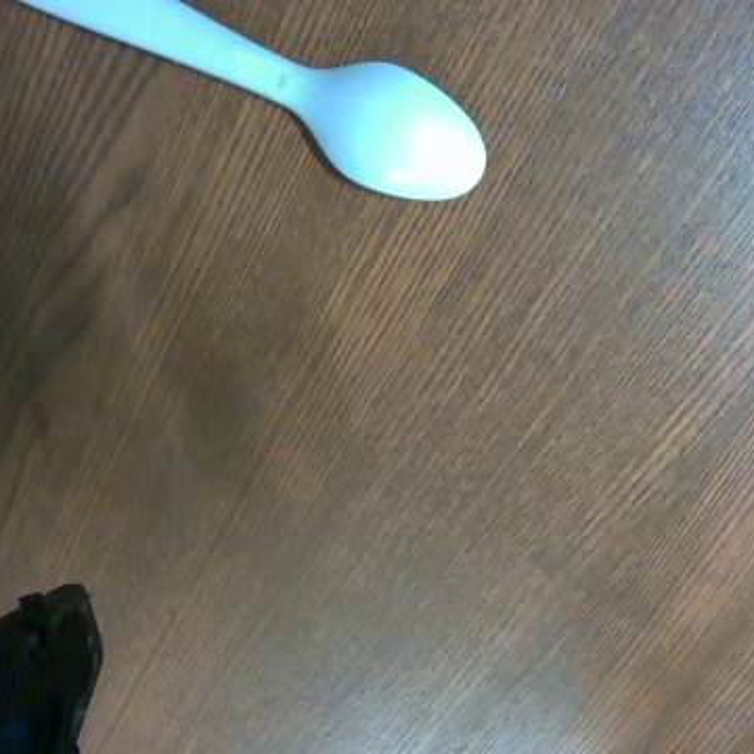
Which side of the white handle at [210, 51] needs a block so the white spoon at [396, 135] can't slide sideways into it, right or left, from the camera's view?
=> right
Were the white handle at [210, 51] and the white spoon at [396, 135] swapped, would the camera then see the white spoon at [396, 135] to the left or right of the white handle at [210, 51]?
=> left
